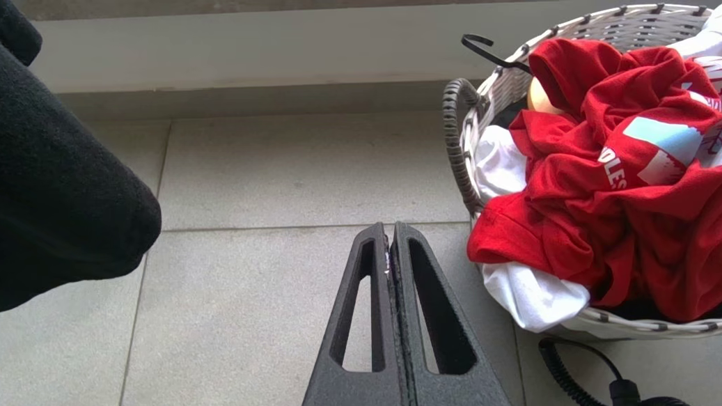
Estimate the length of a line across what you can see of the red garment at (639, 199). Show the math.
Actual size ≈ 19.3 cm
Edge pixels: (621, 301), (668, 48)
Size in the image = sqrt((668 - 621)^2 + (301 - 48)^2) = 257 px
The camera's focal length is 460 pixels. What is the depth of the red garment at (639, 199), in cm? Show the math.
Distance = focal length * actual size / size in the image = 460 * 19.3 / 257 = 34.5 cm
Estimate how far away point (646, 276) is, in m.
0.353
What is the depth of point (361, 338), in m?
0.685
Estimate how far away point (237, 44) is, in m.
0.707
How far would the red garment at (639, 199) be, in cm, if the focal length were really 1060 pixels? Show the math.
Distance = focal length * actual size / size in the image = 1060 * 19.3 / 257 = 79.6 cm
